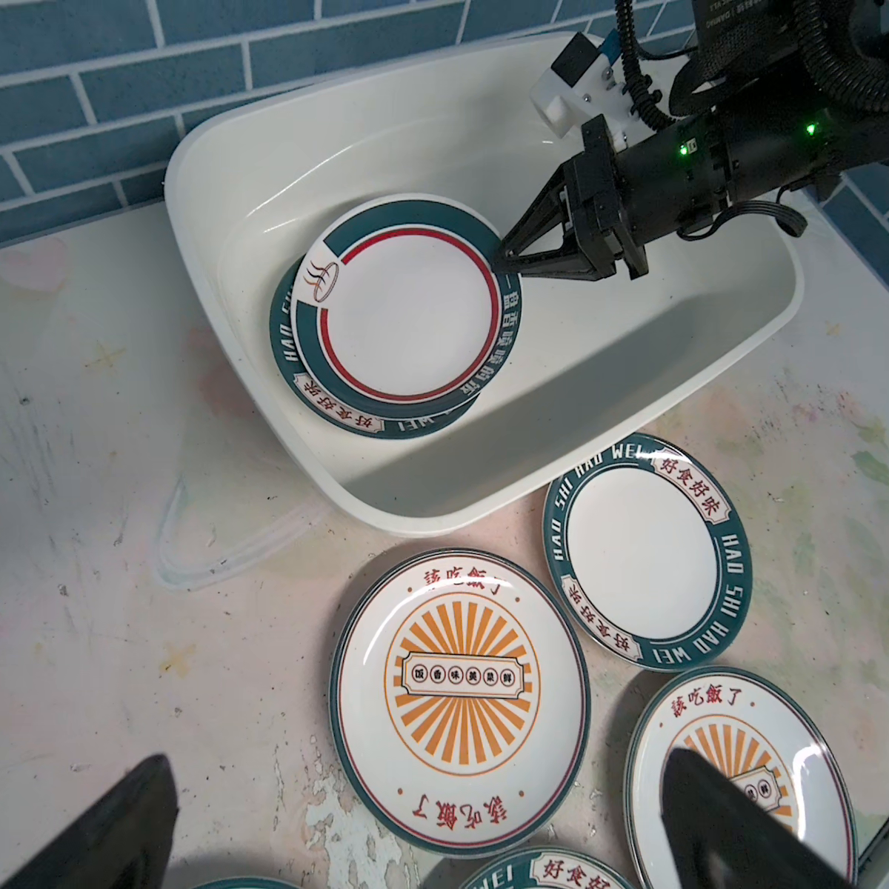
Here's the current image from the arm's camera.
### From the tips of the fingers, how far forward along the approach axis is the ringed plate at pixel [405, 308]? No need to be exact. Don't use digits.
Thirty-six centimetres

### Does the extended centerline of the gripper come within 4 centimetres of the ringed plate? Yes or no?
Yes

